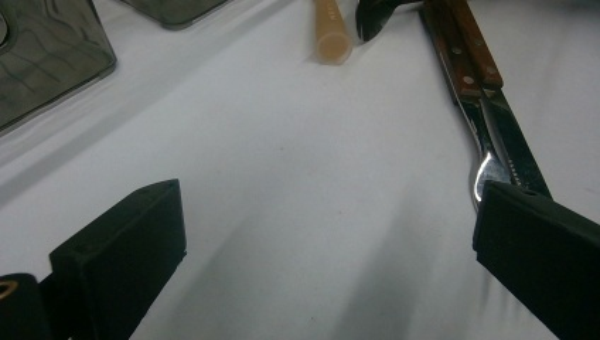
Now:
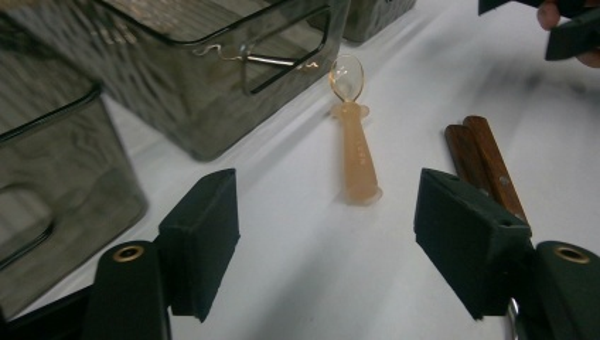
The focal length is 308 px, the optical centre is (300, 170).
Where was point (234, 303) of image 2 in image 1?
[203, 137]
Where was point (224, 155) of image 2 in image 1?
[194, 25]
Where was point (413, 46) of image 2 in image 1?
out of view
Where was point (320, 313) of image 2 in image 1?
[289, 145]
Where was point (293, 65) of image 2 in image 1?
out of view
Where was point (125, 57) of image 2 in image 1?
out of view
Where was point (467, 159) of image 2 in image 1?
[442, 25]
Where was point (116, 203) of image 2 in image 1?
[78, 39]
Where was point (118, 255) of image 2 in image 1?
on the gripper
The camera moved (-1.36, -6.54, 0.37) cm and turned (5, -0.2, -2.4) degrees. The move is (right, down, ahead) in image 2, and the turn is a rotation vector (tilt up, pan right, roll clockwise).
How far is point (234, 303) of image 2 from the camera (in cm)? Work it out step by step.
In image 1: (203, 137)
Lens distortion: small
With the camera's turn undone = (203, 137) rotated by (-5, 0.2, 2.4) degrees = (206, 160)
Disparity in y = 160 - 303 = -143 px
Pixels from centre = 160 - 170 = -10 px
Depth = (focal length · move down - pixels from centre · move ahead) / disparity = (308 · (-6.54) - (-10) · 0.37) / (-143) = (-2014.32 - (-3.7)) / (-143) = -2010.62 / (-143) = 14.1 cm
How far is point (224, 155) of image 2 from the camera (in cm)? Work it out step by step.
In image 1: (194, 25)
Lens distortion: small
With the camera's turn undone = (194, 25) rotated by (-5, 0.2, 2.4) degrees = (204, 53)
Disparity in y = 53 - 155 = -102 px
Pixels from centre = 53 - 170 = -117 px
Depth = (focal length · move down - pixels from centre · move ahead) / disparity = (308 · (-6.54) - (-117) · 0.37) / (-102) = (-2014.32 - (-43.29)) / (-102) = -1971.03 / (-102) = 19.3 cm
